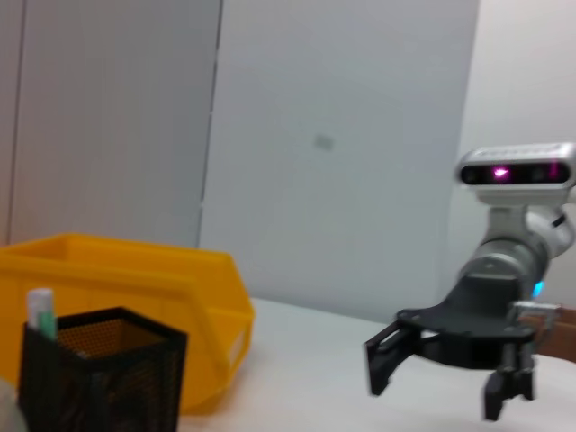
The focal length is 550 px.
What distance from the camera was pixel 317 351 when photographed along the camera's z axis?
652 millimetres

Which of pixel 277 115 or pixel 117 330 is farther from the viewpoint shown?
pixel 277 115

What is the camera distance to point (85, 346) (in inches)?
14.29

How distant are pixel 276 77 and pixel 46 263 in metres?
0.519

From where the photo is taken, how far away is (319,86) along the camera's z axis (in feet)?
2.771

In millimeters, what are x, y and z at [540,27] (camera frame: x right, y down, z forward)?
(769, -570, 1647)

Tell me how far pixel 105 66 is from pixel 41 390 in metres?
0.435

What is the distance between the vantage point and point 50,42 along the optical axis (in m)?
0.562

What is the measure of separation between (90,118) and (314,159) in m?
0.350

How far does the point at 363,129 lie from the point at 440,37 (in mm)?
167

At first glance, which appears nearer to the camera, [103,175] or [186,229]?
[103,175]

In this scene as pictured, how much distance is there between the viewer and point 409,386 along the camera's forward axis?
57.7cm

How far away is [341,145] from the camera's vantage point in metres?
0.841

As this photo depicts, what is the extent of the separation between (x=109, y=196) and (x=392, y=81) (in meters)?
0.438

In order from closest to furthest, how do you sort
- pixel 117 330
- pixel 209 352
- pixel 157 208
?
pixel 117 330 → pixel 209 352 → pixel 157 208

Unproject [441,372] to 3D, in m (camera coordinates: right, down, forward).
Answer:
(0.181, 0.175, 0.627)

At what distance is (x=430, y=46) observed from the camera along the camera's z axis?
79.9cm

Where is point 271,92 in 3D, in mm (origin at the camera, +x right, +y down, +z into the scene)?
(-17, -200, 866)

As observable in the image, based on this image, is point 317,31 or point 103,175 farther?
point 317,31

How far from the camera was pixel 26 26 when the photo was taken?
53.1 cm

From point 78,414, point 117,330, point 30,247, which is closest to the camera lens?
point 78,414

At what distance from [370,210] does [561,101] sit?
110.8 cm

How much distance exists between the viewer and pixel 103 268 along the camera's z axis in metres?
0.446
